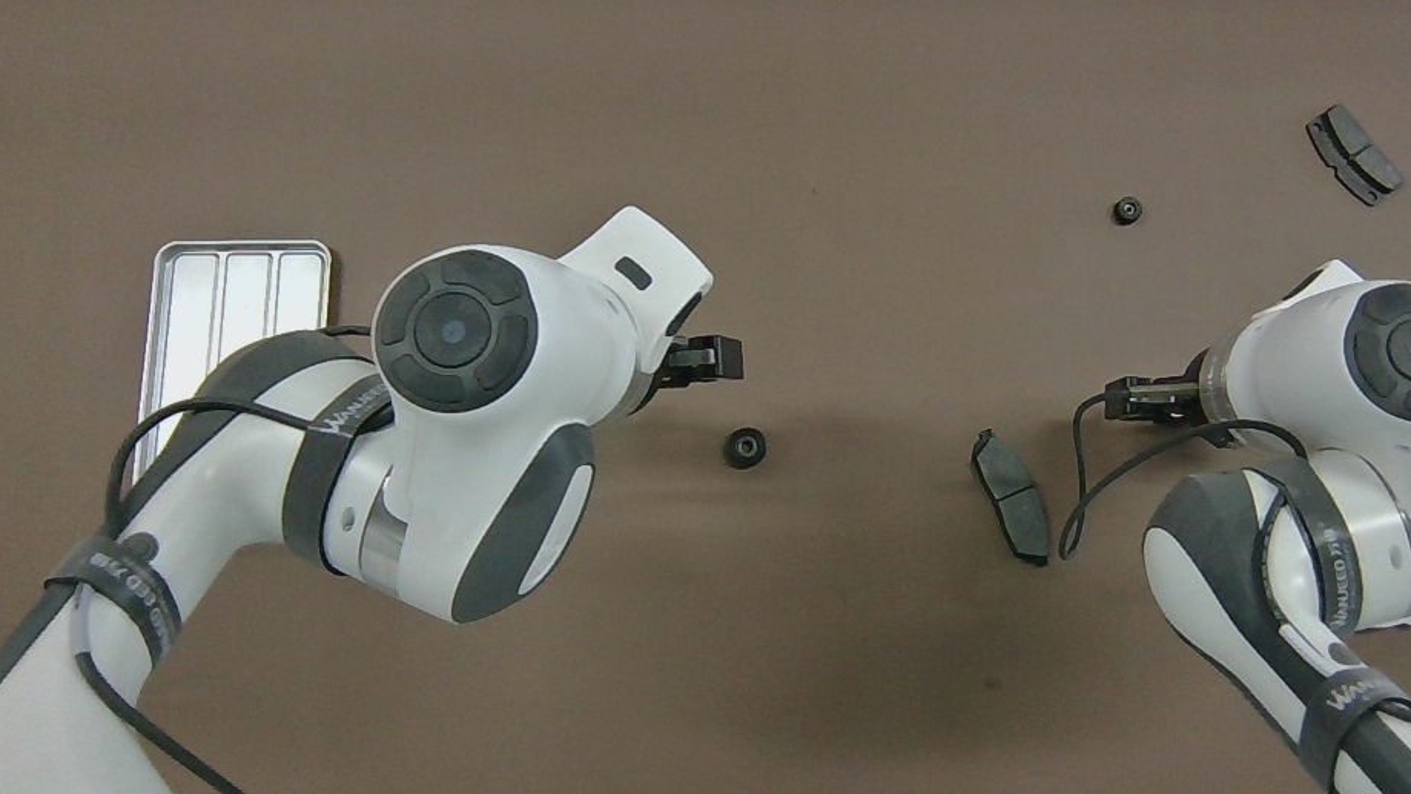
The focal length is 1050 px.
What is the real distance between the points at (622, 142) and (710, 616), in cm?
40.9
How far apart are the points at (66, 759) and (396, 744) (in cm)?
49.3
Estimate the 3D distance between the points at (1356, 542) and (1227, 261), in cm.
41.9
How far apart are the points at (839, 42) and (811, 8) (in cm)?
3.9
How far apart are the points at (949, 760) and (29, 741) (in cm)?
63.5
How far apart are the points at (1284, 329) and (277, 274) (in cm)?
77.6
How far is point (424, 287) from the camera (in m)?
0.45
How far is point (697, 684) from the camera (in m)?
0.85
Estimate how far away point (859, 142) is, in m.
0.91
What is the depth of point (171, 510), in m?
0.46
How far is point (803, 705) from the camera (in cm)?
84.9
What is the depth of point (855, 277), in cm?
89.5
